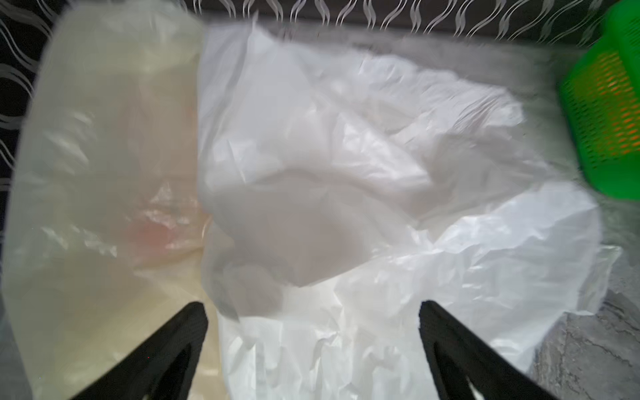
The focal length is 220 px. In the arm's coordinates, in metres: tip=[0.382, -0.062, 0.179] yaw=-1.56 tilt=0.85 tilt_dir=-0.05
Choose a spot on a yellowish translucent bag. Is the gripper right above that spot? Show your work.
Yellowish translucent bag: at (104, 139)
Going straight down, the gripper lands at: (305, 295)
Error right in the picture ≈ -0.173 m
Error up in the picture ≈ 0.116 m
Picture right, in the arm's axes = (cos(yaw), sin(yaw)) = (cos(-1.56), sin(-1.56)) = (0.011, -1.000)
Picture up, in the arm's axes = (-sin(yaw), cos(yaw)) = (1.000, 0.011)
Move = error right · picture right + error up · picture up = -0.173 · (0.011, -1.000) + 0.116 · (1.000, 0.011) = (0.114, 0.174) m
New position = tip + move = (0.382, -0.062) + (0.114, 0.174) = (0.496, 0.112) m
Length of the move = √(0.114² + 0.174²) = 0.208 m
Lined up (within 0.02 m)? 0.208 ≥ 0.02, so no
